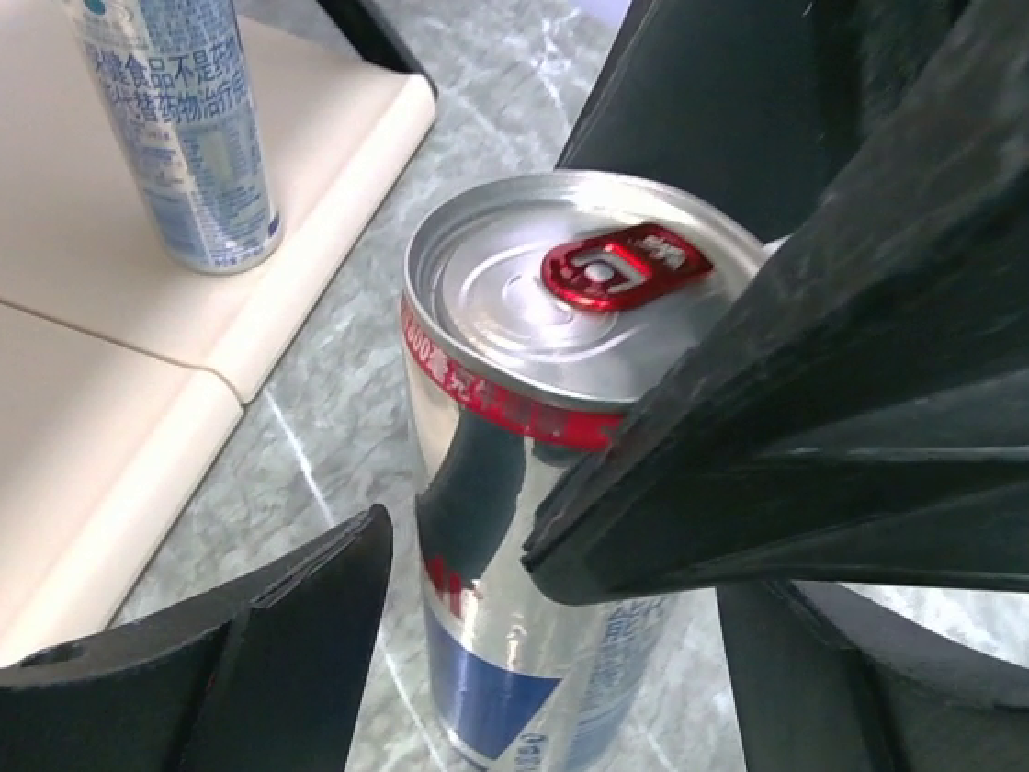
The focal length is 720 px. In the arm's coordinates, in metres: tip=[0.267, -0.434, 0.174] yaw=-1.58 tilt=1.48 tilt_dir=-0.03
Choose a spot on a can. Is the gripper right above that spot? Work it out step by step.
Can: at (168, 68)
Where the gripper would land: (551, 531)
Error right in the picture ≈ -0.136 m
Error up in the picture ≈ 0.171 m
Picture right, in the arm's axes = (cos(yaw), sin(yaw)) = (cos(-1.58), sin(-1.58)) = (-0.009, -1.000)
Picture up, in the arm's axes = (-sin(yaw), cos(yaw)) = (1.000, -0.009)
Move = error right × picture right + error up × picture up = -0.136 × (-0.009, -1.000) + 0.171 × (1.000, -0.009) = (0.172, 0.134) m
New position = tip + move = (0.267, -0.434) + (0.172, 0.134) = (0.439, -0.300) m
Distance to move = √(0.172² + 0.134²) = 0.218 m
Lined up (within 0.02 m)? 0.218 ≥ 0.02, so no
